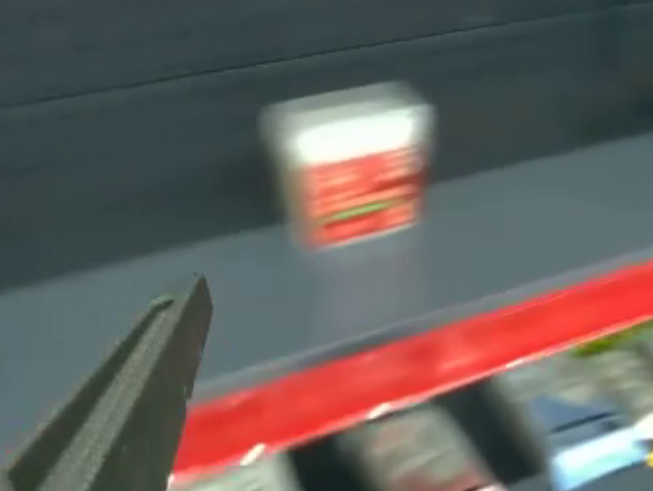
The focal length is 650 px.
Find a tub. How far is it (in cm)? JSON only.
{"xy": [350, 163], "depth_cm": 41.2}
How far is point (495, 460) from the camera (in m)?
0.82
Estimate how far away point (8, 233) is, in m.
0.50
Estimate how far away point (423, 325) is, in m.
0.39
